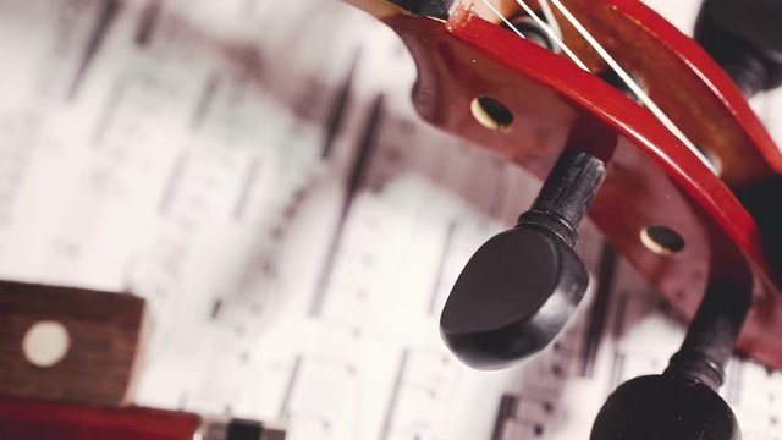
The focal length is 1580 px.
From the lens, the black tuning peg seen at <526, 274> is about 22.8 centimetres away.
